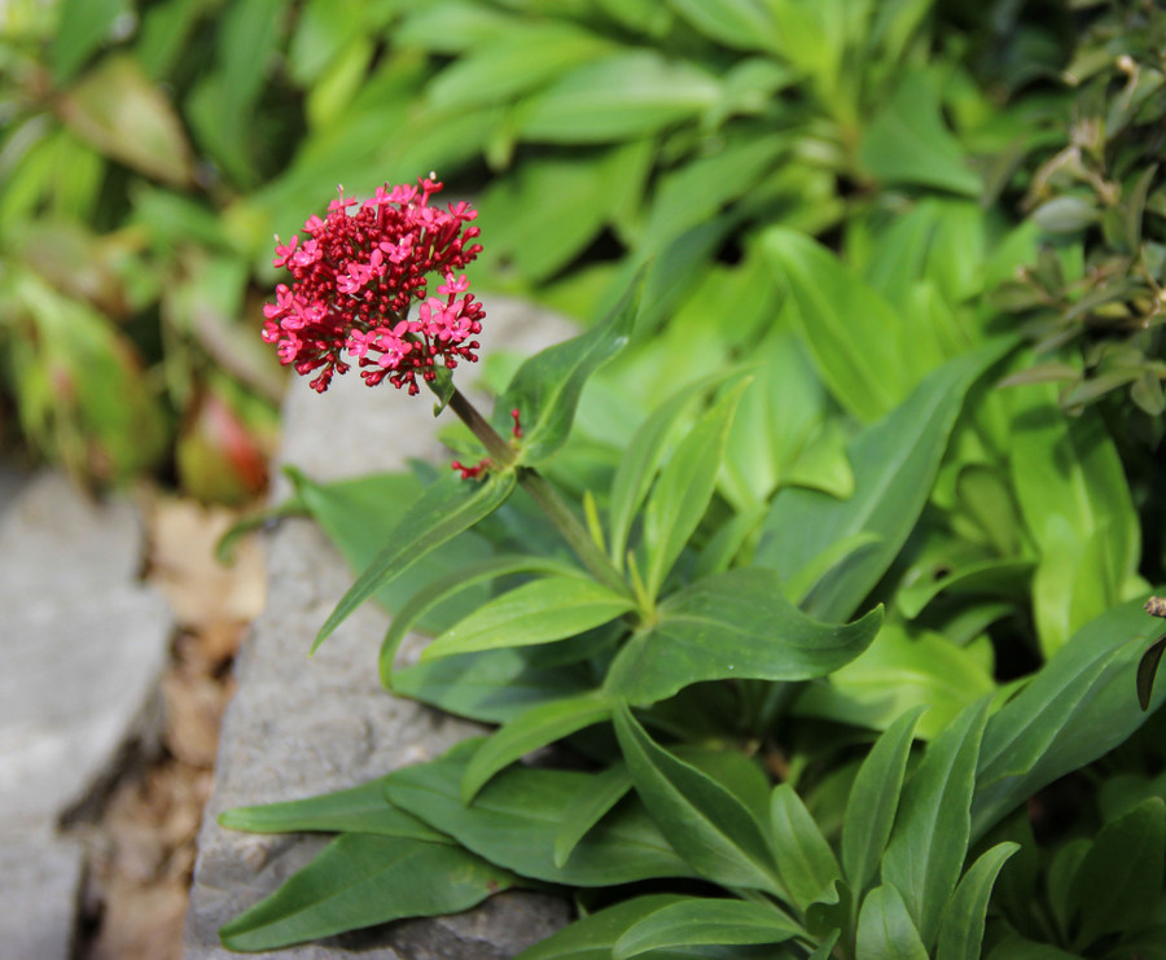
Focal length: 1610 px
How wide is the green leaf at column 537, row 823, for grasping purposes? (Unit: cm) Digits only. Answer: 2.9
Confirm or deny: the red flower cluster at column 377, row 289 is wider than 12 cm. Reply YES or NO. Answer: NO.
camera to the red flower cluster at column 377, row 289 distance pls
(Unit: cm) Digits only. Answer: 37.3
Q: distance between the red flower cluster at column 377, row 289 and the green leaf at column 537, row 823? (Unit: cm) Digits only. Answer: 15.9
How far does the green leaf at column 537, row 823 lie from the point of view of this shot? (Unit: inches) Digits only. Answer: 17.4
